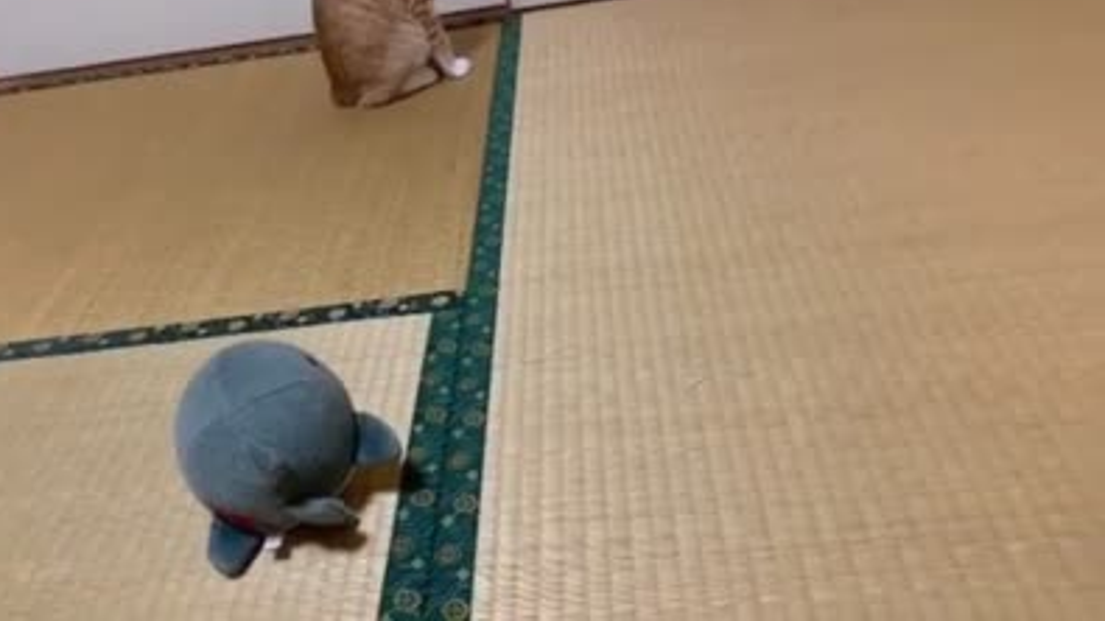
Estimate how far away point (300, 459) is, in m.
1.243
